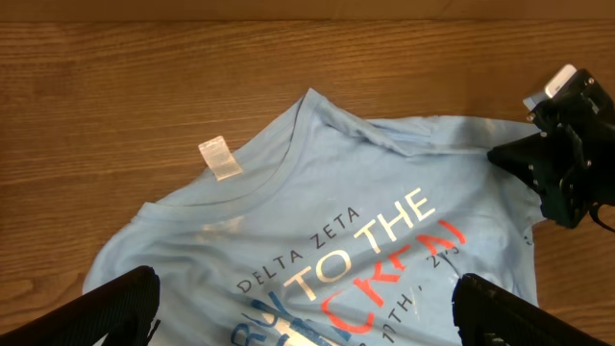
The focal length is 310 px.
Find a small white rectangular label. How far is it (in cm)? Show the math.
Pixel: (216, 154)
Edge pixels: (209, 140), (230, 176)
Size in the image = √((230 - 209)² + (176 - 140)²) = 42 px
True size ≈ 4.4 cm
Depth = focal length × true size / size in the image = 310 × 4.4 / 42 = 32.5 cm
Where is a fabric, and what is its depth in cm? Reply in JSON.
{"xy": [312, 251], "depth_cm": 31.9}
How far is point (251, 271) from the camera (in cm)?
30.7
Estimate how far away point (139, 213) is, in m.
0.292
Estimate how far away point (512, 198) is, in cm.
37.0
